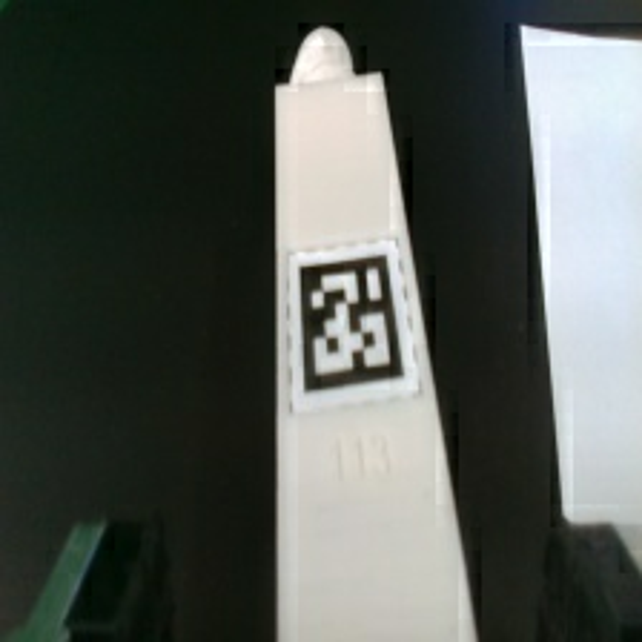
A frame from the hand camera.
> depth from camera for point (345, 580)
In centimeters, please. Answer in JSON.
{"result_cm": 7.3}
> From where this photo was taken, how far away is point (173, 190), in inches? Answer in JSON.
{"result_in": 6.3}
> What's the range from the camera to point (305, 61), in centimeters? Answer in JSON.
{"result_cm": 14.8}
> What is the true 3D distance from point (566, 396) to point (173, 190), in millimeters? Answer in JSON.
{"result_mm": 129}
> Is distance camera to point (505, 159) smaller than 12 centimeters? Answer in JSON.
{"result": false}
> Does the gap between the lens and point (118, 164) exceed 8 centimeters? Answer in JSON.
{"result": true}
